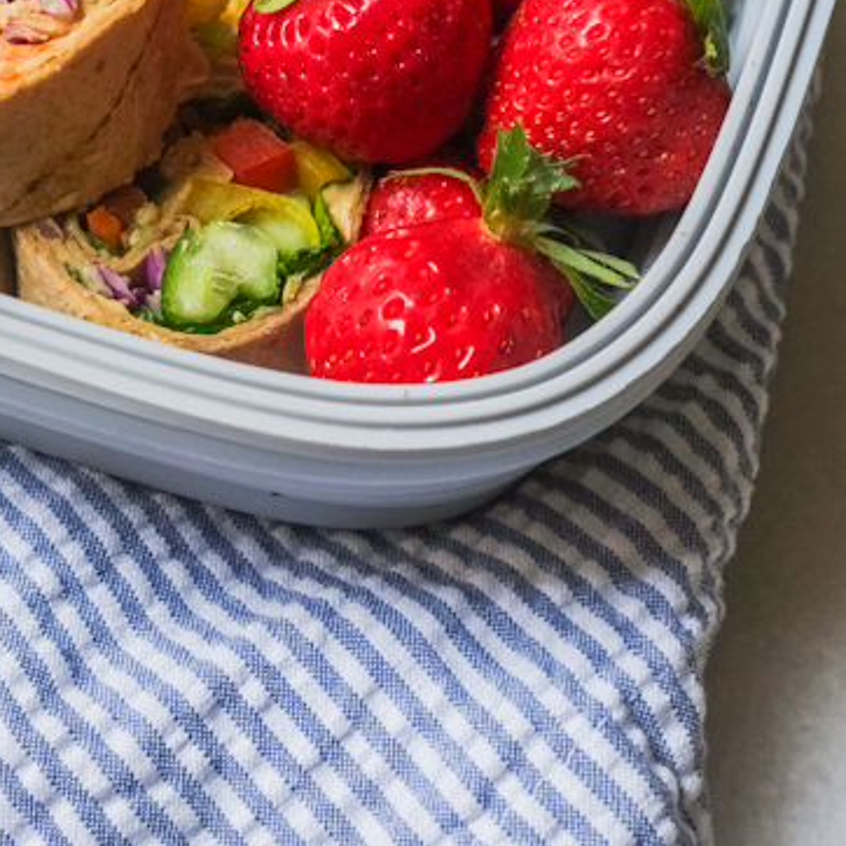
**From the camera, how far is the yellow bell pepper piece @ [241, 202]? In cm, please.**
34.5 cm.

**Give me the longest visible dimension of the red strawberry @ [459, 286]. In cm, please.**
3.7 cm.

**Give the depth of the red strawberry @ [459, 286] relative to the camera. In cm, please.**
31.3 cm.

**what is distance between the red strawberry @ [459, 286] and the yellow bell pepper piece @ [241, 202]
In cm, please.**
4.3 cm.

